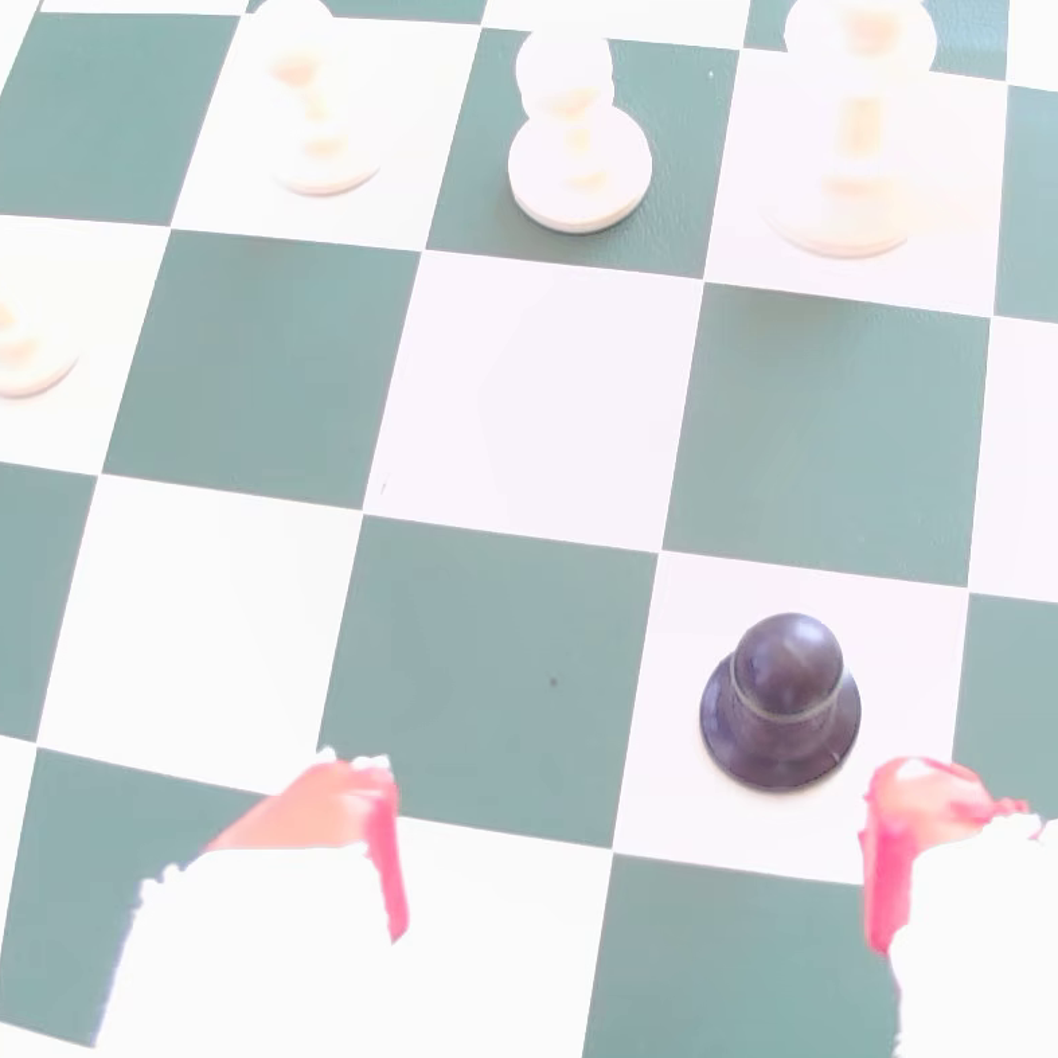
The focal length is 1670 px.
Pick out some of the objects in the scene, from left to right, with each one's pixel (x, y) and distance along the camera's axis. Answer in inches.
white chess pawn: [578, 163]; 8.3 in
black chess pawn: [783, 710]; 6.8 in

